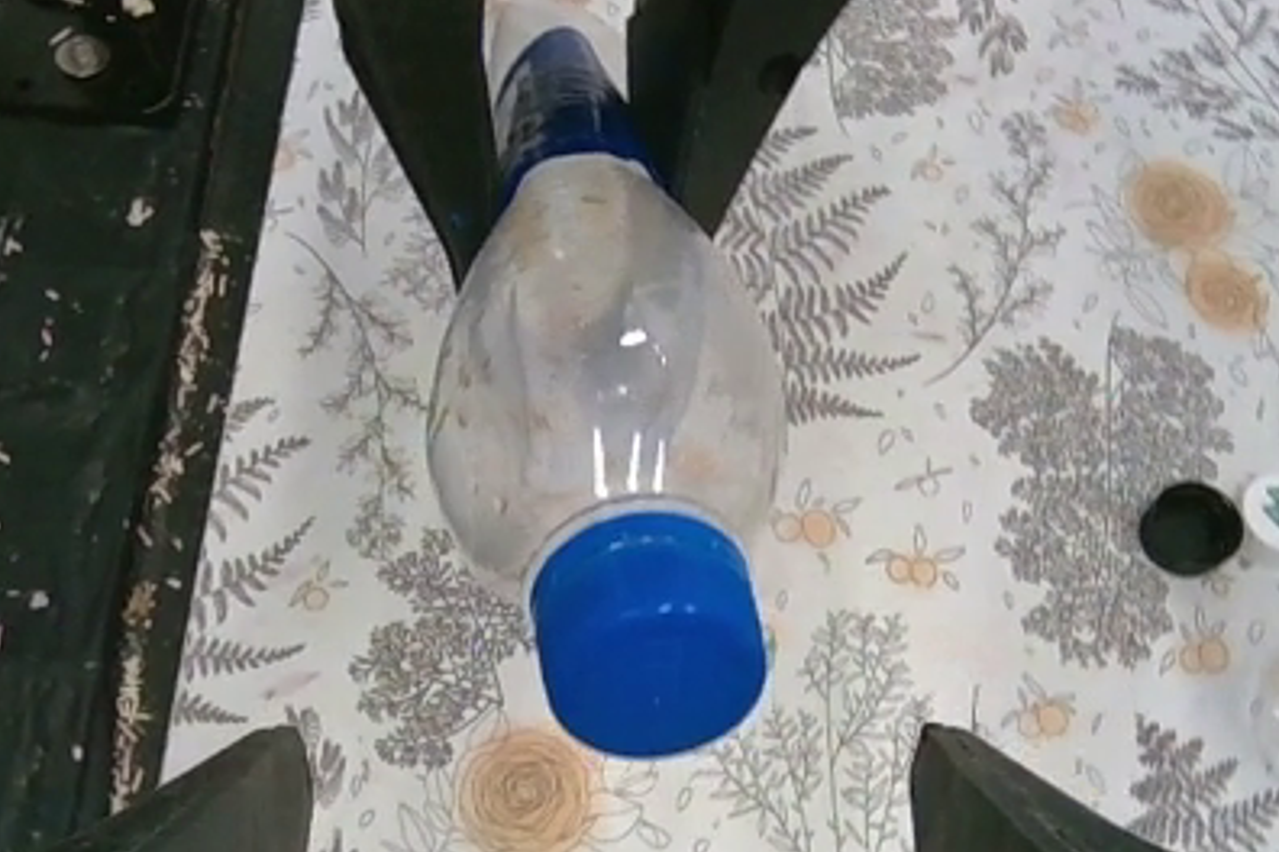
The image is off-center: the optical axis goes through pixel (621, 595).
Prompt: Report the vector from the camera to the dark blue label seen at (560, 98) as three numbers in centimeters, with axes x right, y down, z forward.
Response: (-1.2, -9.5, 24.3)

